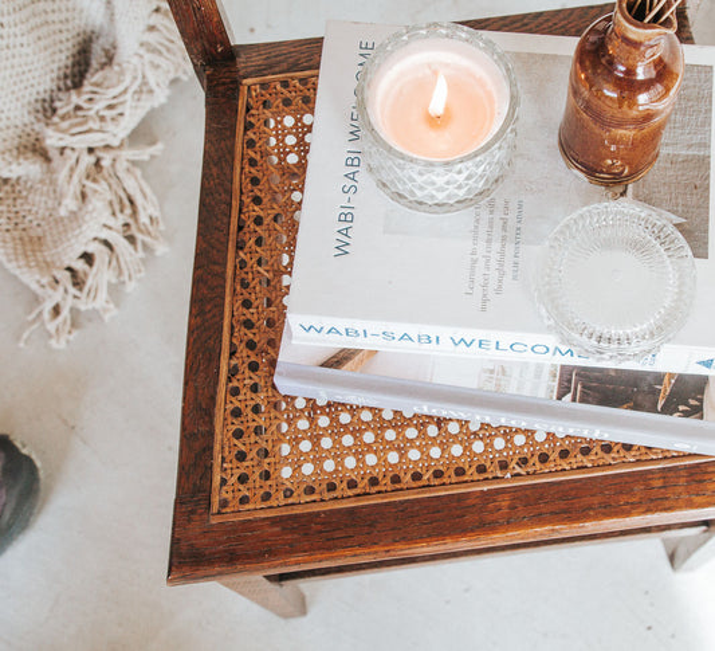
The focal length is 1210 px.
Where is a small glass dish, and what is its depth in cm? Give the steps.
Pixel: (616, 281)
Edges: (574, 349), (656, 212)
Size in pixels = sqrt((656 - 574)**2 + (349 - 212)**2) = 160 px
Physical size ~ 9.2 cm
Depth = focal length * physical size / size in pixels = 1210 * 9.2 / 160 = 69.6 cm
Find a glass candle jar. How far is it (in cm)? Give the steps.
Pixel: (437, 117)
Edges: (437, 23), (437, 212)
Size in pixels = 212 - 23 = 189 px
Physical size ~ 10.8 cm
Depth = focal length * physical size / size in pixels = 1210 * 10.8 / 189 = 69.1 cm
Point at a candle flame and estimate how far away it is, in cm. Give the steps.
Pixel: (439, 98)
Edges: (435, 118), (442, 74)
Size in pixels = sqrt((442 - 435)**2 + (118 - 74)**2) = 45 px
Physical size ~ 2.5 cm
Depth = focal length * physical size / size in pixels = 1210 * 2.5 / 45 = 67.2 cm
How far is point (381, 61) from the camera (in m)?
0.688
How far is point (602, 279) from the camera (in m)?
0.705
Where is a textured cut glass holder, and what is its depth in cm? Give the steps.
Pixel: (427, 172)
Edges: (428, 24), (443, 212)
Size in pixels = sqrt((443 - 428)**2 + (212 - 24)**2) = 189 px
Physical size ~ 10.7 cm
Depth = focal length * physical size / size in pixels = 1210 * 10.7 / 189 = 68.5 cm
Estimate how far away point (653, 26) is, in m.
0.593
